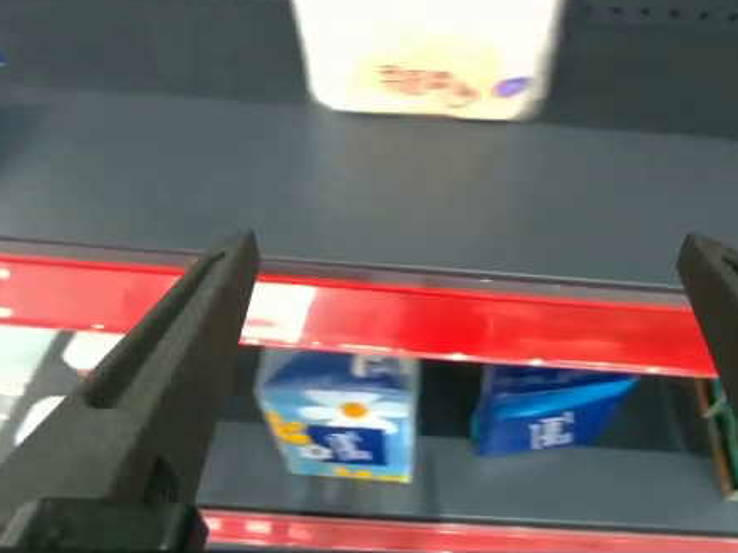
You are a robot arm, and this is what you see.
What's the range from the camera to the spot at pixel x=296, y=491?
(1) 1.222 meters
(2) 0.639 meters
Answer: 2
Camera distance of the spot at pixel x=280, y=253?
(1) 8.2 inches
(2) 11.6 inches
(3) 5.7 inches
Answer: 2
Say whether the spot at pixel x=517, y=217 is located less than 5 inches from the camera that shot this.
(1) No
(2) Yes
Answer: 1
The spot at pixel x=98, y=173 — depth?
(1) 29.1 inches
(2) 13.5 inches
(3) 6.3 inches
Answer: 2
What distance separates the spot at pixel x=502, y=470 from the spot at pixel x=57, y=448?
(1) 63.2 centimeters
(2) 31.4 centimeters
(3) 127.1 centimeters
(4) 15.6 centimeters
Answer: 1
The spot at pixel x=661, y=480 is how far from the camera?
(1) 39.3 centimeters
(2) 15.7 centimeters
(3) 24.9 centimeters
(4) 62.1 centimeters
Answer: 4
